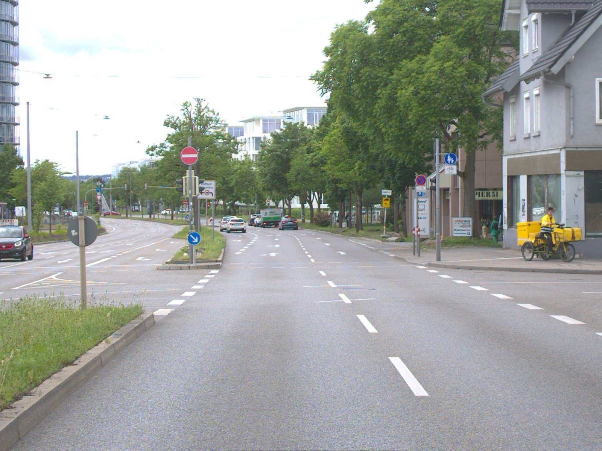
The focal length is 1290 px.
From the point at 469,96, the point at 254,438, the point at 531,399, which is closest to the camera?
the point at 254,438

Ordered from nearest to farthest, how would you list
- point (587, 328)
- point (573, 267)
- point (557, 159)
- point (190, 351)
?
point (190, 351) → point (587, 328) → point (573, 267) → point (557, 159)

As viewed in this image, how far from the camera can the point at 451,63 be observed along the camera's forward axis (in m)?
56.3

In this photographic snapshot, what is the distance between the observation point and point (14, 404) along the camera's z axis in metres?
9.21

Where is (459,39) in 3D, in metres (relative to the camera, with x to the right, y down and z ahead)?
(7.12, -8.30, 57.77)

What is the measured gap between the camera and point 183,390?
11.3 m

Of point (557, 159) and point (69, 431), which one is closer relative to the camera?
point (69, 431)

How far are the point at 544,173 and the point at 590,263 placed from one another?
8.92m

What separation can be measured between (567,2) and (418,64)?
1349 centimetres

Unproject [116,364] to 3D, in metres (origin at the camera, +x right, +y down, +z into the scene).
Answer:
(-1.89, 1.42, 13.23)

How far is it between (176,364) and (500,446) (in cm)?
525

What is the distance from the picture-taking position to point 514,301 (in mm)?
23625

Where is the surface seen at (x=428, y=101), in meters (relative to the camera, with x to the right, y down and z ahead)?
(5.57, -5.41, 56.33)

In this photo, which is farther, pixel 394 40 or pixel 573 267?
pixel 394 40

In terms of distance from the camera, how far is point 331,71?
60974 mm

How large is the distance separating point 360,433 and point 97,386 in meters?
3.33

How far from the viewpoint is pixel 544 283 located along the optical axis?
30.6 meters

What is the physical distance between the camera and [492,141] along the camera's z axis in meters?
58.5

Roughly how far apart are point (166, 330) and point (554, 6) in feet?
100

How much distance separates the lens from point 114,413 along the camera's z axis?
1026 cm

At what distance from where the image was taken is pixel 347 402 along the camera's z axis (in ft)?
35.4

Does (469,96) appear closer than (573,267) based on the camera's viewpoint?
No

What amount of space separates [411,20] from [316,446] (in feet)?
168
